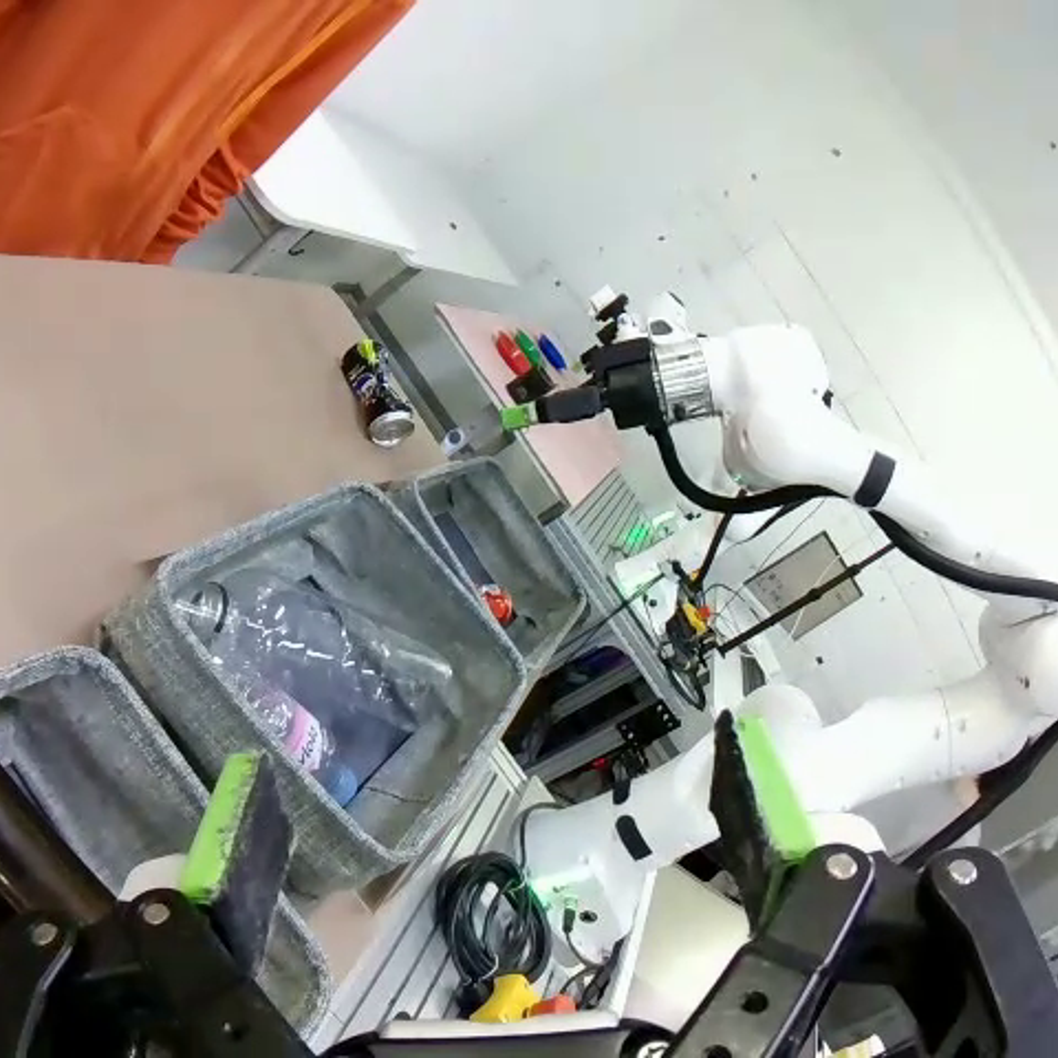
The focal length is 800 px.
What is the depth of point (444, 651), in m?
0.689
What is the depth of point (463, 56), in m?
2.539
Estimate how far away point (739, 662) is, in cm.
241.6
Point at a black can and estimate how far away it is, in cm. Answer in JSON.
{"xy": [386, 413], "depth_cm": 91.6}
